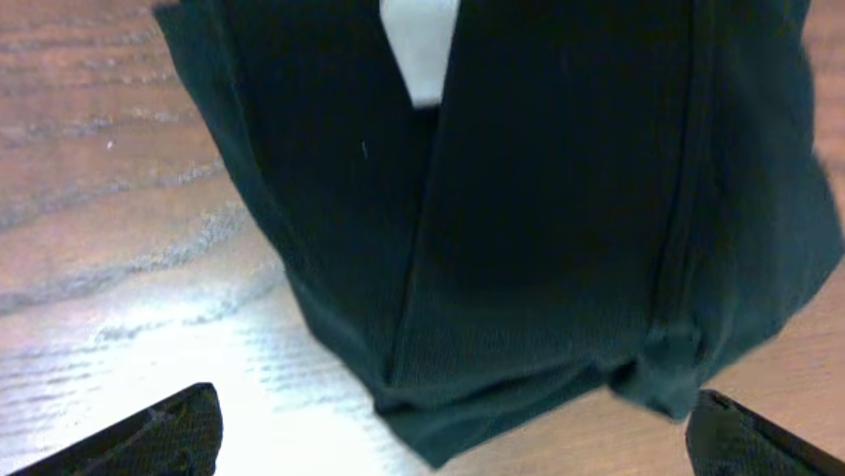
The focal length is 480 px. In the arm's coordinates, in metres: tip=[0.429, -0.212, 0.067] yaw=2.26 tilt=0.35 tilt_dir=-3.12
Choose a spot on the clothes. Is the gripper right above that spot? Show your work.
Clothes: pixel (546, 210)
Spot straight below the gripper: (430, 372)
Gap right in the image ≈ 0.029 m
Gap up in the image ≈ 0.041 m
Image right, in the arm's axes = (cos(yaw), sin(yaw)) = (cos(2.26), sin(2.26)) = (-0.636, 0.772)
Image up, in the arm's axes = (-sin(yaw), cos(yaw)) = (-0.772, -0.636)
Move = gap right × image right + gap up × image up = 0.029 × (-0.636, 0.772) + 0.041 × (-0.772, -0.636) = (-0.050, -0.004) m
New position = tip + move = (0.429, -0.212) + (-0.050, -0.004) = (0.379, -0.216) m
Length of the move = √((-0.050)² + (-0.004)²) = 0.050 m
Lined up (within 0.02 m)? 0.050 ≥ 0.02, so no
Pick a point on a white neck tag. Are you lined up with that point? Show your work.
White neck tag: pixel (419, 41)
Spot straight below the gripper: (430, 372)
Gap right in the image ≈ -0.002 m
Gap up in the image ≈ 0.079 m
Image right, in the arm's axes = (cos(yaw), sin(yaw)) = (cos(2.26), sin(2.26)) = (-0.636, 0.772)
Image up, in the arm's axes = (-sin(yaw), cos(yaw)) = (-0.772, -0.636)
Move = gap right × image right + gap up × image up = -0.002 × (-0.636, 0.772) + 0.079 × (-0.772, -0.636) = (-0.060, -0.052) m
New position = tip + move = (0.429, -0.212) + (-0.060, -0.052) = (0.369, -0.264) m
Length of the move = √((-0.060)² + (-0.052)²) = 0.079 m
Lined up (within 0.02 m)? 0.079 ≥ 0.02, so no
